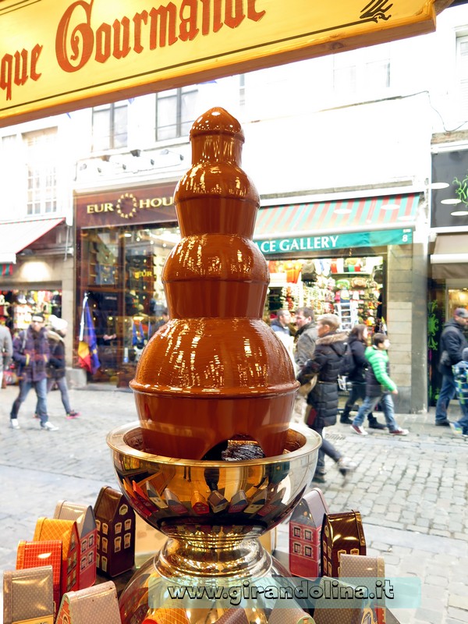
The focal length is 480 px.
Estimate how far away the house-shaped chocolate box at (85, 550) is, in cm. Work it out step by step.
Opposite edges: (65, 501), (94, 585)
Physical size ≈ 19.7 cm
Size in pixels = √((94 − 65)² + (585 − 501)²) = 89 px
Depth = focal length × physical size ÷ size in pixels = 480 × 19.7 ÷ 89 = 106.2 cm
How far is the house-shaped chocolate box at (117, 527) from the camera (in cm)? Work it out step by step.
Opposite edges: (108, 486), (113, 578)
Physical size ≈ 23.3 cm
Size in pixels = √((113 − 108)² + (578 − 486)²) = 92 px
Depth = focal length × physical size ÷ size in pixels = 480 × 23.3 ÷ 92 = 121.6 cm
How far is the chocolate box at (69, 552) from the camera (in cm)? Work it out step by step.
Opposite edges: (61, 519), (61, 596)
Physical size ≈ 15.6 cm
Size in pixels = 596 − 519 = 77 px
Depth = focal length × physical size ÷ size in pixels = 480 × 15.6 ÷ 77 = 97.2 cm
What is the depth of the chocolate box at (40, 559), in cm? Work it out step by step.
Opposite edges: (55, 540), (55, 614)
Physical size ≈ 14.0 cm
Size in pixels = 614 − 540 = 74 px
Depth = focal length × physical size ÷ size in pixels = 480 × 14.0 ÷ 74 = 90.8 cm
